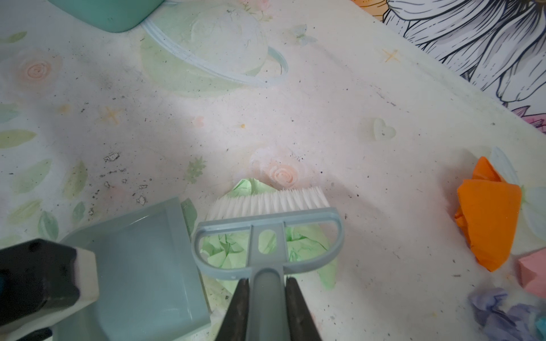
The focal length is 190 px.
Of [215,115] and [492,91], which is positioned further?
[492,91]

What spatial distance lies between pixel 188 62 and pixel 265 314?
330 millimetres

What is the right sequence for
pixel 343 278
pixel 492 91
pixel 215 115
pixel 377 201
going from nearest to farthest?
1. pixel 343 278
2. pixel 377 201
3. pixel 215 115
4. pixel 492 91

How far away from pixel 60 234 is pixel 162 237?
0.368 feet

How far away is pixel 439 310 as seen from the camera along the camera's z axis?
0.672ft

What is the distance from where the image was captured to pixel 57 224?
216mm

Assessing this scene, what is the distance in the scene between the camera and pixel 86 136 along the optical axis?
249mm

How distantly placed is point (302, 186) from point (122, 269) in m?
0.216

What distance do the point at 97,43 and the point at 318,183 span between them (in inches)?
15.27

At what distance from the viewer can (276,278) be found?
0.086 meters

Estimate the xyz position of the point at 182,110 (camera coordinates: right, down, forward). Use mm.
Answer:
(-118, -91, 265)

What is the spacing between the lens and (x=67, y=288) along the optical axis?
0.314 ft

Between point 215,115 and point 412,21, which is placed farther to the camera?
point 412,21

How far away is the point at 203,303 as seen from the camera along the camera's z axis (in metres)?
0.197

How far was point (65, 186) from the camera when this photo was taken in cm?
22.8

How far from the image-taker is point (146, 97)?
26.9cm

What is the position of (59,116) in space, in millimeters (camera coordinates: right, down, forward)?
(-277, -80, 255)

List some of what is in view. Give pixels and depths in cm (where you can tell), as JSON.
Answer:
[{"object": "table", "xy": [295, 118], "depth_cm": 26.9}, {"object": "dustpan", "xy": [138, 266], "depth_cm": 20.5}, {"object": "brush", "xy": [267, 203]}, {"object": "pale green wad", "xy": [304, 243]}]
